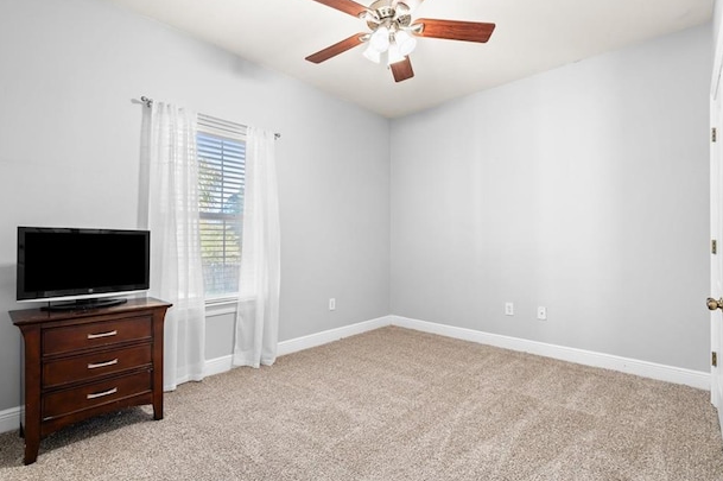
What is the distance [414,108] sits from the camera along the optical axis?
4528 mm

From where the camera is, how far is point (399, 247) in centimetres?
483

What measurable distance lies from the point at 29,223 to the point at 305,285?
223cm

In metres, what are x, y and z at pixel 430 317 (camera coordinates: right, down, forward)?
(0.80, 0.89, 4.52)

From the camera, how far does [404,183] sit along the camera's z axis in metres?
4.77

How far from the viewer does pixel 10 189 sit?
220 centimetres

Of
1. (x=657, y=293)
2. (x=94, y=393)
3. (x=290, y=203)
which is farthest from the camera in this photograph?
(x=290, y=203)

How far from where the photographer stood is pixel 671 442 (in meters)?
2.09

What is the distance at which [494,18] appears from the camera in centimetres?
274

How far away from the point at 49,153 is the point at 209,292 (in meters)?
1.42

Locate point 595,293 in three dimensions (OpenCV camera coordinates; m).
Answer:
(2.00, 0.46, 3.34)

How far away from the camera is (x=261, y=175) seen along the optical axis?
133 inches

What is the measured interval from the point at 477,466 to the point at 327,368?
5.37 feet

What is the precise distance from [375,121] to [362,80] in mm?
952

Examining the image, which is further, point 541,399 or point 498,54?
point 498,54

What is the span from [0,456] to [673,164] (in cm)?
457

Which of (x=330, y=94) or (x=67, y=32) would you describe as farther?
(x=330, y=94)

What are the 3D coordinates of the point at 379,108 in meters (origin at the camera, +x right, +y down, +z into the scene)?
(0.21, -1.55, 4.56)

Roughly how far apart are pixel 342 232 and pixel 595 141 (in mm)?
2530

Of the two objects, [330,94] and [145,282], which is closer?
[145,282]

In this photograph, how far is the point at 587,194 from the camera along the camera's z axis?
338cm

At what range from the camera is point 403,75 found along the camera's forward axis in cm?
284

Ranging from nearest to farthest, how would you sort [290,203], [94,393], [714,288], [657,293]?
[94,393] → [714,288] → [657,293] → [290,203]
